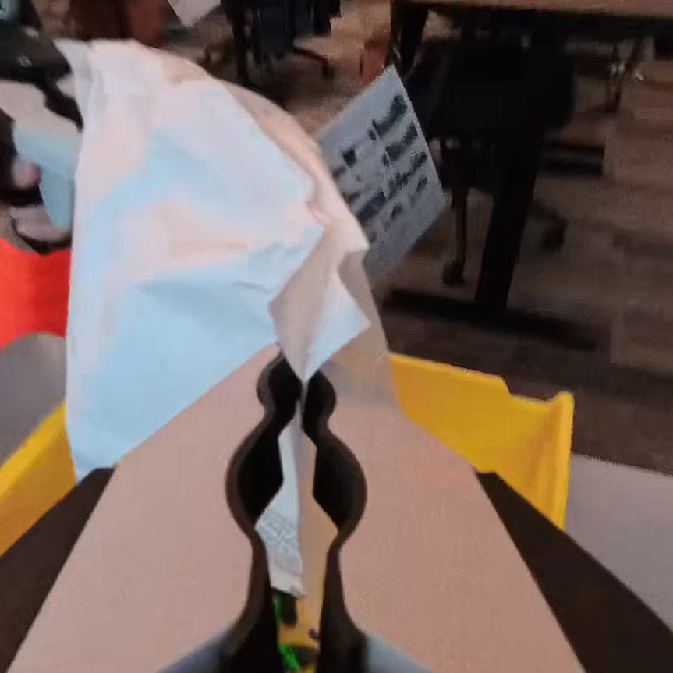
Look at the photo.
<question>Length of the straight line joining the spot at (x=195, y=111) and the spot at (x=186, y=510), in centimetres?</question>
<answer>10.5</answer>
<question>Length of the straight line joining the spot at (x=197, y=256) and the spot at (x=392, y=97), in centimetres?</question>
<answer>127.0</answer>
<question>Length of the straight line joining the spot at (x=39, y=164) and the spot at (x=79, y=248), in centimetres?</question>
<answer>15.6</answer>
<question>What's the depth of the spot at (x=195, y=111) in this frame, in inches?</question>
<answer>6.1</answer>
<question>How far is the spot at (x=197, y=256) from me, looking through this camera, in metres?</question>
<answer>0.147</answer>
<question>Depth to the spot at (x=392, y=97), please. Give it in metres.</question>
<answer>1.326</answer>
